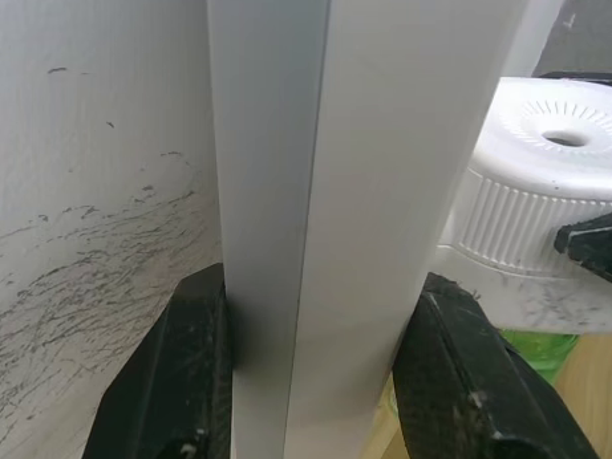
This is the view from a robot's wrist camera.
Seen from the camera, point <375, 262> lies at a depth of 0.068 metres.
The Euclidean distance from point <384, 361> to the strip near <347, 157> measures 0.038 metres.
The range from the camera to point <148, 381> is 0.063 metres.
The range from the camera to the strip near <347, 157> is 0.059 metres.
